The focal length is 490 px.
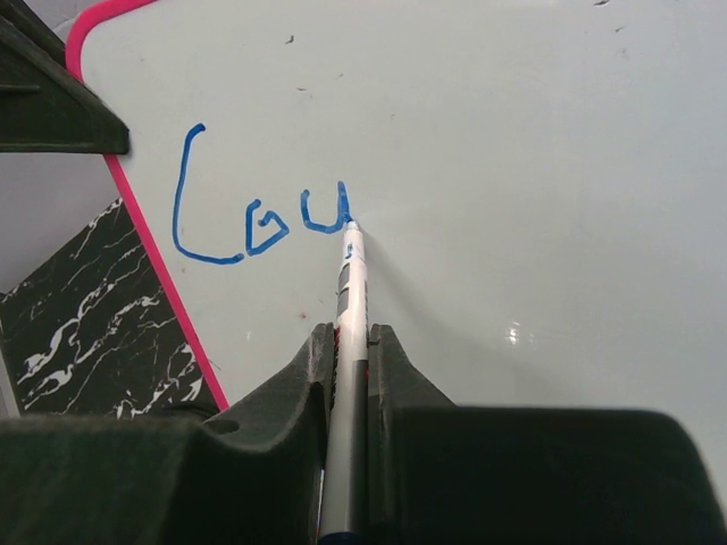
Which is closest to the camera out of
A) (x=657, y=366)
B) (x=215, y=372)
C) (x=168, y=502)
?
(x=168, y=502)

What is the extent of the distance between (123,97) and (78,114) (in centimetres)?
1.9

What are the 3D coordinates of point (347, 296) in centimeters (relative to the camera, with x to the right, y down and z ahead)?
(-0.5, 0.8, 15.5)

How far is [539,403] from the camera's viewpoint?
20.8 cm

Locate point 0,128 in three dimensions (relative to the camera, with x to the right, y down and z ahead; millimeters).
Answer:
(-143, -57, 198)

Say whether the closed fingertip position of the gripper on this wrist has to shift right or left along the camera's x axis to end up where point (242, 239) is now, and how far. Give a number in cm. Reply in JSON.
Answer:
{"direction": "left", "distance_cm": 4.9}

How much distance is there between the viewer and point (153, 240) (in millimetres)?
227

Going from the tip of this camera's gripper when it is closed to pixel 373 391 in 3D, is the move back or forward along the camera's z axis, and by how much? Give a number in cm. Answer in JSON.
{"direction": "back", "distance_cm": 5.6}

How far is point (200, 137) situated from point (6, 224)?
1.580 feet

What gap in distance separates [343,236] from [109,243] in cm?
41.7

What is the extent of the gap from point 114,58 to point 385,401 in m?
0.184

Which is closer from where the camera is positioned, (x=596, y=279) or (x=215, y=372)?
(x=596, y=279)

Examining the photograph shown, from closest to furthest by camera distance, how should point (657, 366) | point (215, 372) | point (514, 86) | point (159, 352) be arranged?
point (514, 86) → point (657, 366) → point (215, 372) → point (159, 352)

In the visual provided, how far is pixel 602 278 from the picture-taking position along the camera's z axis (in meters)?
0.177

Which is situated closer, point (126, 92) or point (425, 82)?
point (425, 82)

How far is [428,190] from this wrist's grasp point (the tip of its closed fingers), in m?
0.066

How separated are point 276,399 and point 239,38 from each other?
0.471 ft

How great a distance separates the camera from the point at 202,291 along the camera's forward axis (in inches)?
9.10

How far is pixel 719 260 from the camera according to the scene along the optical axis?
6.42 inches

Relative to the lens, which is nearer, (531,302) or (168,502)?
(168,502)

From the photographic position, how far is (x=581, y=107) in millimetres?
157

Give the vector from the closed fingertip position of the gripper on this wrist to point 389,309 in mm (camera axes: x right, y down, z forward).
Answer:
(14, -4, 58)

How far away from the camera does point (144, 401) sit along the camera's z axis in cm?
40.3

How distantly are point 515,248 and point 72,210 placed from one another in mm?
559

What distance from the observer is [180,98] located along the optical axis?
19.5 centimetres

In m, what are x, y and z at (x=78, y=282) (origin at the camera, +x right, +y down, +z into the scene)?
(-0.290, 0.010, 0.510)

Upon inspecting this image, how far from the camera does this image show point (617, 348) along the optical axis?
18.7 cm
